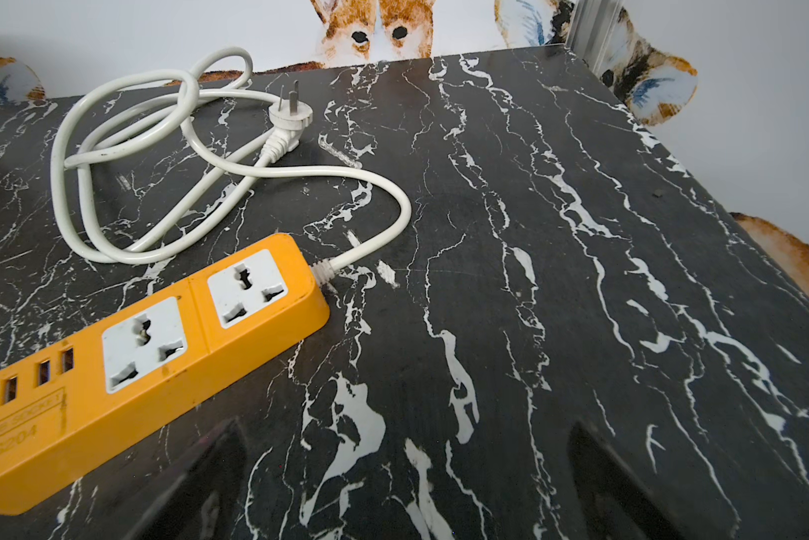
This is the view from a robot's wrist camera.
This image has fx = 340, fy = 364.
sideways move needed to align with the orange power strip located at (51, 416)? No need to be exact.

left 15 centimetres

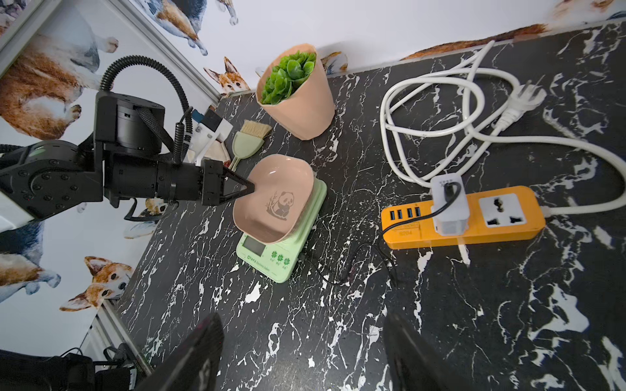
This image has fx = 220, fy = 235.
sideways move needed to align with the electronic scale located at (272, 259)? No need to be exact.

left 6 centimetres

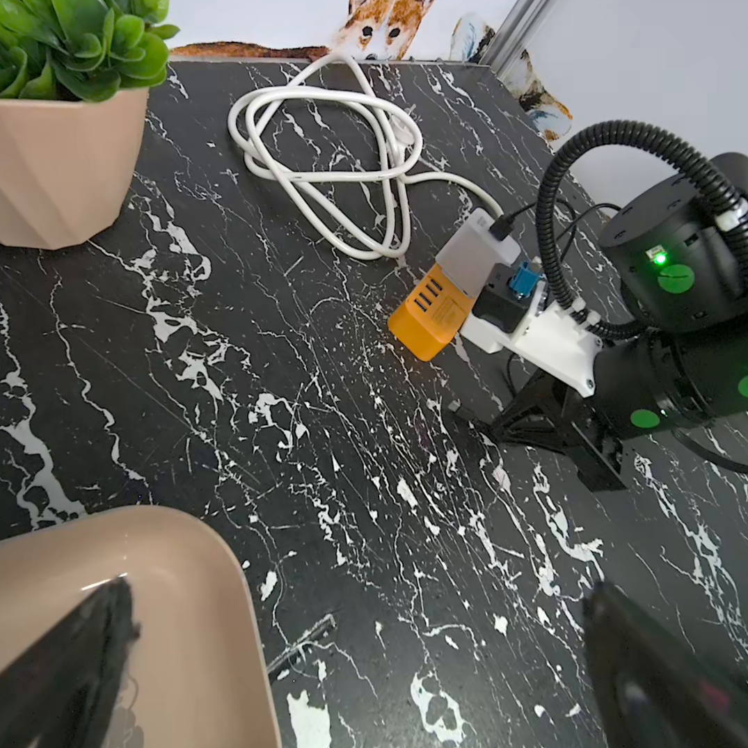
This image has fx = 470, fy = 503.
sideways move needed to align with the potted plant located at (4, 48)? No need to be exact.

left 16 centimetres

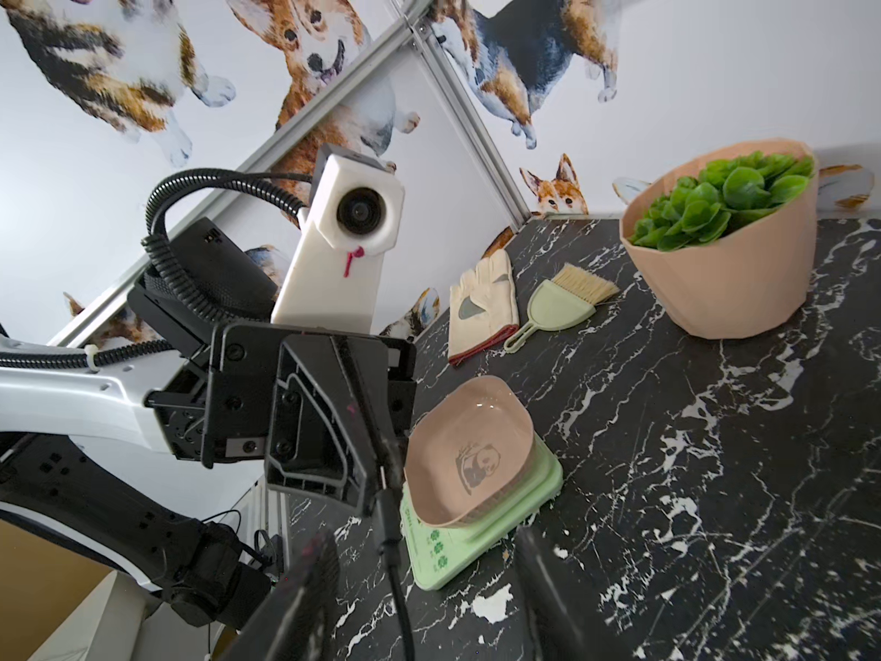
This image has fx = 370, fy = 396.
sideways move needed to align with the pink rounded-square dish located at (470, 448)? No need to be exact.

right 5 centimetres

